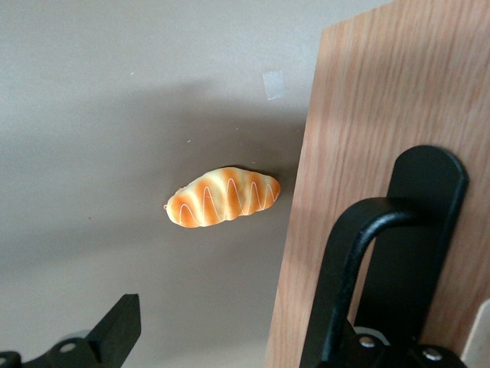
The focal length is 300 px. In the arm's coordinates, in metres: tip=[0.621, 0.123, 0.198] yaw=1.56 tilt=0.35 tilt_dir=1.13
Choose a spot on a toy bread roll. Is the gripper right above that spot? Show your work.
Toy bread roll: at (223, 197)
Going straight down, the gripper lands at: (183, 188)
Error right in the picture ≈ 0.039 m
Error up in the picture ≈ -0.009 m
Picture right, in the arm's axes = (cos(yaw), sin(yaw)) = (cos(1.56), sin(1.56)) = (0.011, 1.000)
Picture up, in the arm's axes = (-sin(yaw), cos(yaw)) = (-1.000, 0.011)
Move = error right · picture right + error up · picture up = 0.039 · (0.011, 1.000) + (-0.009) · (-1.000, 0.011) = (0.009, 0.039) m
New position = tip + move = (0.621, 0.123) + (0.009, 0.039) = (0.630, 0.162) m
Distance to move = √(0.009² + 0.039²) = 0.040 m
Lined up (within 0.02 m)? 0.040 ≥ 0.02, so no
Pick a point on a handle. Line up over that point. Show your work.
Handle: at (360, 252)
Going straight down, the gripper lands at: (183, 188)
Error right in the picture ≈ 0.034 m
Error up in the picture ≈ 0.046 m (measured in the arm's xy plane; from this camera angle, the point appears below the landing spot)
Picture right, in the arm's axes = (cos(yaw), sin(yaw)) = (cos(1.56), sin(1.56)) = (0.011, 1.000)
Picture up, in the arm's axes = (-sin(yaw), cos(yaw)) = (-1.000, 0.011)
Move = error right · picture right + error up · picture up = 0.034 · (0.011, 1.000) + 0.046 · (-1.000, 0.011) = (-0.046, 0.035) m
New position = tip + move = (0.621, 0.123) + (-0.046, 0.035) = (0.575, 0.158) m
Distance to move = √((-0.046)² + 0.035²) = 0.058 m
Lined up already (within 0.02 m)? 0.058 ≥ 0.02, so no
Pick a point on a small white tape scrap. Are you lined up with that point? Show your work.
Small white tape scrap: at (272, 84)
Going straight down, the gripper lands at: (183, 188)
Error right in the picture ≈ 0.113 m
Error up in the picture ≈ 0.108 m
Picture right, in the arm's axes = (cos(yaw), sin(yaw)) = (cos(1.56), sin(1.56)) = (0.011, 1.000)
Picture up, in the arm's axes = (-sin(yaw), cos(yaw)) = (-1.000, 0.011)
Move = error right · picture right + error up · picture up = 0.113 · (0.011, 1.000) + 0.108 · (-1.000, 0.011) = (-0.107, 0.114) m
New position = tip + move = (0.621, 0.123) + (-0.107, 0.114) = (0.514, 0.237) m
Distance to move = √((-0.107)² + 0.114²) = 0.156 m
Lined up (within 0.02 m)? 0.156 ≥ 0.02, so no
